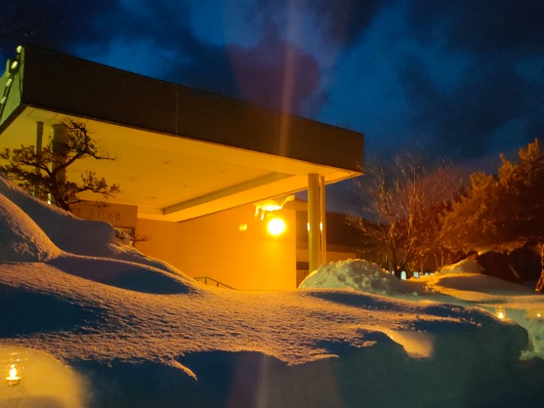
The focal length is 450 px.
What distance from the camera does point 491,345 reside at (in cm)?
466

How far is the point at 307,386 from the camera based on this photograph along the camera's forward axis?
3.05 metres

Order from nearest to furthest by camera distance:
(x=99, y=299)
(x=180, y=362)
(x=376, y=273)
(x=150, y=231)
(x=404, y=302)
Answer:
(x=180, y=362), (x=99, y=299), (x=404, y=302), (x=376, y=273), (x=150, y=231)

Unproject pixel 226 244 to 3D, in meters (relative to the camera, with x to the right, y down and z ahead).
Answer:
(-2.11, 1.87, 20.44)

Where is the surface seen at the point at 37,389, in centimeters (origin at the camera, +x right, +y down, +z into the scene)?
(-133, 105, 246)

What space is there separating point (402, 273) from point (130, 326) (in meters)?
16.4

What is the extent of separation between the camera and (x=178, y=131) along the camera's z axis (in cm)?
991

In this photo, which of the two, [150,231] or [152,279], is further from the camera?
[150,231]

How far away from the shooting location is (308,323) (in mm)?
4340

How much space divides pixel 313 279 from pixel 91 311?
8.50 m

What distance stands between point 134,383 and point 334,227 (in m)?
23.9

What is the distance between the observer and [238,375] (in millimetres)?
2808

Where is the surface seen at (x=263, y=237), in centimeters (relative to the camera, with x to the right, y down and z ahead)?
(-43, 163, 2139)

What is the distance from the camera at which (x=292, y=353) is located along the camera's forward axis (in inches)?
129

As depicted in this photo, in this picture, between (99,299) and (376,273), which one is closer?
(99,299)

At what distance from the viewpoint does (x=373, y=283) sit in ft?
35.2

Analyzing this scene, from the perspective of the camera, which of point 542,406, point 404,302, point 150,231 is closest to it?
point 542,406

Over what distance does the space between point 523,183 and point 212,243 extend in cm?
1238

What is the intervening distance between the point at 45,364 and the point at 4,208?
2809 mm

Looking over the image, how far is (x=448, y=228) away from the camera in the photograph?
57.0 ft

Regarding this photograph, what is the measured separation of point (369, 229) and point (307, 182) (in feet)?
38.0

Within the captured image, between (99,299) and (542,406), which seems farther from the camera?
(542,406)

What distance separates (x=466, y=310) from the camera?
17.4 feet
